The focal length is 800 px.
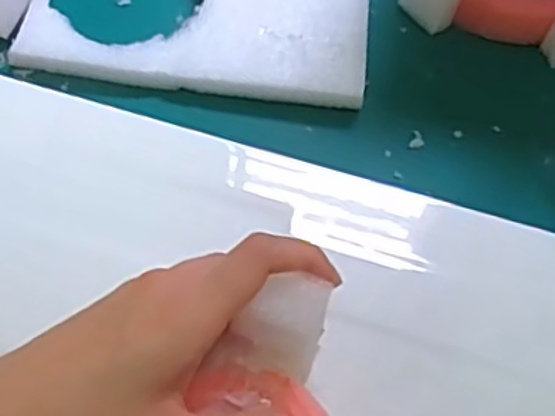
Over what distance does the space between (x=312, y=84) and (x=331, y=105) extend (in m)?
0.014

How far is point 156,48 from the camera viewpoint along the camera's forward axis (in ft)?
1.293

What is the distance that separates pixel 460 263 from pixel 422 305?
0.026 meters

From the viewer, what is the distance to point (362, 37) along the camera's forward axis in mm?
405

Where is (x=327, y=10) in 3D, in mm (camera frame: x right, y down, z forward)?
(26, -102, 408)

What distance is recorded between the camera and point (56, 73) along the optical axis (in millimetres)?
394

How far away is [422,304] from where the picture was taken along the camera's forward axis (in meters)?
0.348

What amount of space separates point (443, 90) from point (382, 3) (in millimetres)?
60

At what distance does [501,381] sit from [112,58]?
229 mm

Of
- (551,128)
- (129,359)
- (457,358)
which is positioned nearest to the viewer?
(129,359)

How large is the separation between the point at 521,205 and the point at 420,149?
2.08 inches

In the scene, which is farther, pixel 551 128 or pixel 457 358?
pixel 551 128

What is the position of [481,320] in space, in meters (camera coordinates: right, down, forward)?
(0.084, 0.045, 0.346)

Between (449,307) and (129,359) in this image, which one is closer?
(129,359)

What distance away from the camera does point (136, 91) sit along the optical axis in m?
0.401

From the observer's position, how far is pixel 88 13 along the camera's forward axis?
40.9 cm

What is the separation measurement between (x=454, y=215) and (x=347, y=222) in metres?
0.051

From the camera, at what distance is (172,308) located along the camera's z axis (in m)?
0.274

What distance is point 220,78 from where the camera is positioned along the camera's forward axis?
39.1cm

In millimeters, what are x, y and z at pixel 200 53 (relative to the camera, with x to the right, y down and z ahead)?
(-38, -78, 394)

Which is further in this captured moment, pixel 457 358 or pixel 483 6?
pixel 483 6

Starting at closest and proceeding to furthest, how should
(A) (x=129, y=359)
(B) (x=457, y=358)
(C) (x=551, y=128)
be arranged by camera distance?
(A) (x=129, y=359) → (B) (x=457, y=358) → (C) (x=551, y=128)

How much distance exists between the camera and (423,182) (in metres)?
0.390
